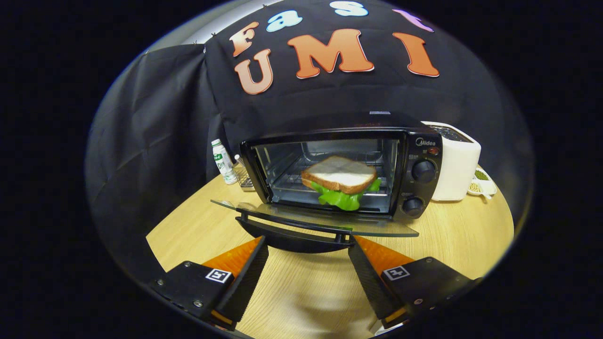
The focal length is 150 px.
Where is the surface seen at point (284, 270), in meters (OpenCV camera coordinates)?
(-0.036, 0.179, 0.207)

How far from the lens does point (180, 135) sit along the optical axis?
72.0cm

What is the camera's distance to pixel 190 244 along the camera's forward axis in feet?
0.919

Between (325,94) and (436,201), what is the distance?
61.8cm

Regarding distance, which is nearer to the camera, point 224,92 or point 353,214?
point 353,214

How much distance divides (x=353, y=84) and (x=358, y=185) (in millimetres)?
551

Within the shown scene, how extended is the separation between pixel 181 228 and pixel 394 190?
57.8 centimetres

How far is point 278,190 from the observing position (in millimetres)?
337

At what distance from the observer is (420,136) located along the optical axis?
143 mm

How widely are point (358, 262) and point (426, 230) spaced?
203mm

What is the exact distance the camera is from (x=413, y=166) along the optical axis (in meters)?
0.167

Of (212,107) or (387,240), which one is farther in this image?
(212,107)

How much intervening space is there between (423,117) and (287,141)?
60.2cm

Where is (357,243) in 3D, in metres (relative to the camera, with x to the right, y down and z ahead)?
(0.046, 0.070, 0.121)

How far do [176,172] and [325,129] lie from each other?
40.24 inches

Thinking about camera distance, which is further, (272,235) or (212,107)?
(212,107)

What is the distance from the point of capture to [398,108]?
1.605ft

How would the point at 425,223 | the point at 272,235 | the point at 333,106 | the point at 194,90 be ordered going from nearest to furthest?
the point at 272,235 < the point at 425,223 < the point at 333,106 < the point at 194,90

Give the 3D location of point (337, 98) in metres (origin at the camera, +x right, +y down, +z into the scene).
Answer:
(0.131, -0.383, 0.576)

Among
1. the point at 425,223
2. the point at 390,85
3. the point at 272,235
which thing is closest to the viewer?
the point at 272,235

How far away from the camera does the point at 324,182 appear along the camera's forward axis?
0.242 m

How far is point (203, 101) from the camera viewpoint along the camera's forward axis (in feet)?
2.513

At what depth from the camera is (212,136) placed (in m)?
0.891
